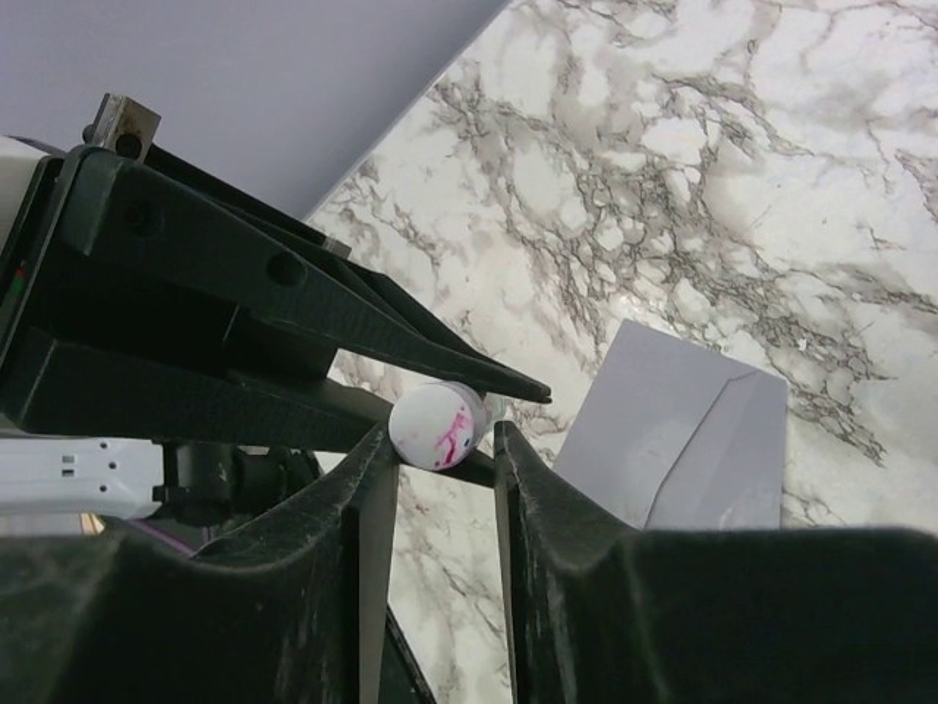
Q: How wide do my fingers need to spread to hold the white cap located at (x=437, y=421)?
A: 2.2cm
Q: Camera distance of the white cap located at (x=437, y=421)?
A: 13.4cm
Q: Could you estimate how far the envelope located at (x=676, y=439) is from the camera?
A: 42.8cm
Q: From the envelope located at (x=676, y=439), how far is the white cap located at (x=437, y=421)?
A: 33.8cm
